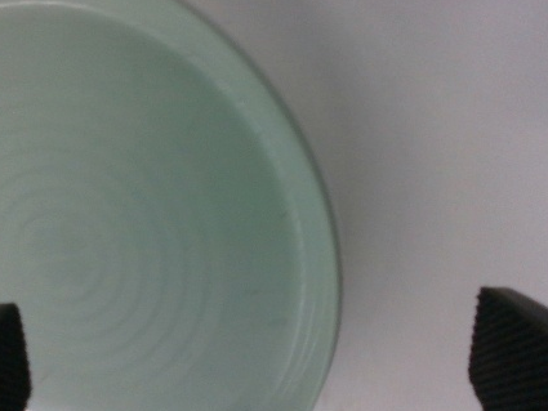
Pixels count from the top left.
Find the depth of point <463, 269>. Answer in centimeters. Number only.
18.0
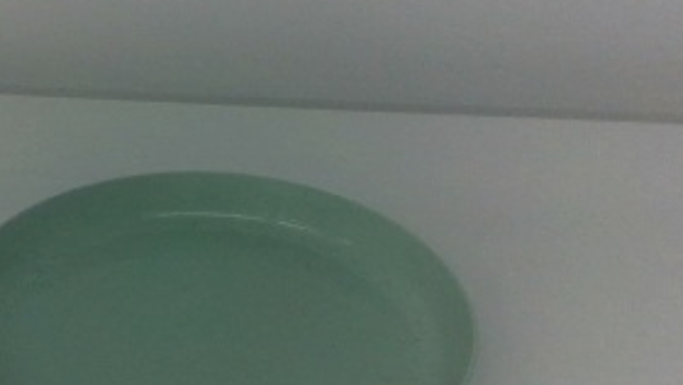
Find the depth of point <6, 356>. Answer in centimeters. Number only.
37.9
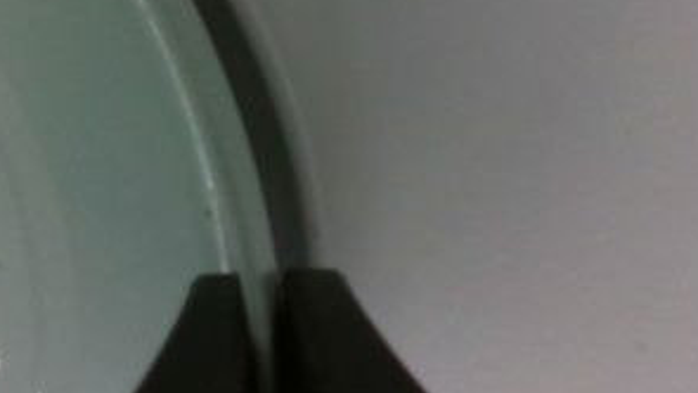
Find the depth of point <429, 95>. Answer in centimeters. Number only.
16.1
